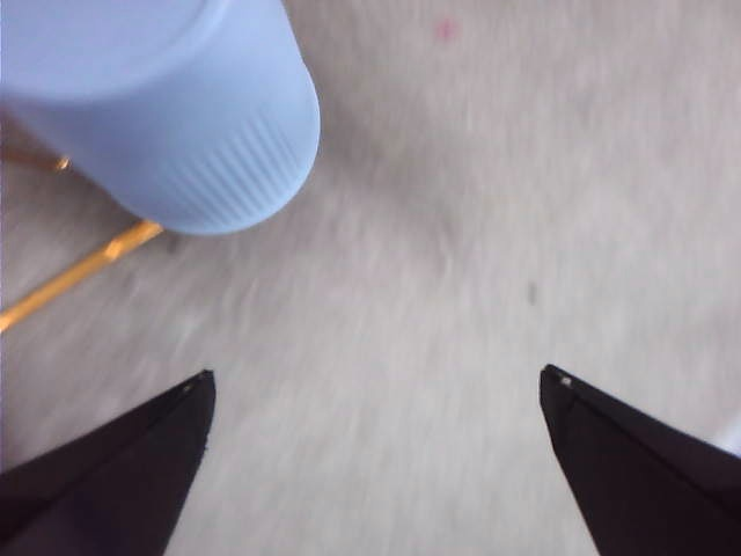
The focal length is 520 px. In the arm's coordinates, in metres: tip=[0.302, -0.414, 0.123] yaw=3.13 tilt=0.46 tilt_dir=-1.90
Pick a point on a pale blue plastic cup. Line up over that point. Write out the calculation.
Pale blue plastic cup: at (181, 103)
Where the gripper would land: (344, 357)
Offset right in the picture: about -0.041 m
Offset up in the picture: about 0.057 m
Picture right, in the arm's axes = (cos(yaw), sin(yaw)) = (cos(3.13), sin(3.13)) = (-1.000, 0.012)
Picture up, in the arm's axes = (-sin(yaw), cos(yaw)) = (-0.012, -1.000)
Move = offset right * picture right + offset up * picture up = -0.041 * (-1.000, 0.012) + 0.057 * (-0.012, -1.000) = (0.040, -0.057) m
Goal = tip + move = (0.302, -0.414) + (0.040, -0.057) = (0.342, -0.471) m
Distance to move = sqrt(0.040^2 + (-0.057)^2) = 0.070 m
Lined up already (within 0.02 m)? 0.070 >= 0.02, so no
